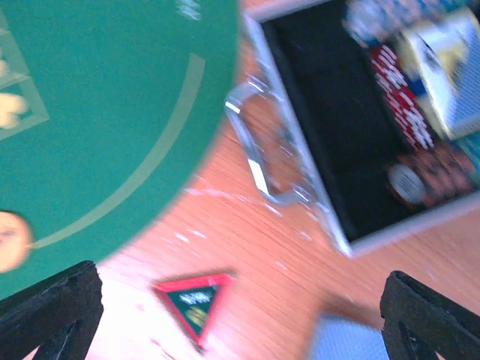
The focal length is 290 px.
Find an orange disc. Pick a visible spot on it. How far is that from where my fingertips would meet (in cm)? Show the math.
Where the fingertips would meet: at (244, 278), depth ≈ 9.6 cm
Orange disc: at (16, 234), depth ≈ 23.8 cm
Forward = object depth − fingertip depth = 23.8 − 9.6 = 14.2 cm
Right of the fingertips ≈ -18.5 cm
Down from the fingertips ≈ 1.3 cm
Straight-line distance = √(forward² + right² + down²) = √(14.2² + (-18.5)² + 1.3²) = 23.4 cm
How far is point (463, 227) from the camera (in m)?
0.258
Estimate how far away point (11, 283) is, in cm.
23.6
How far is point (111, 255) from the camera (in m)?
0.242
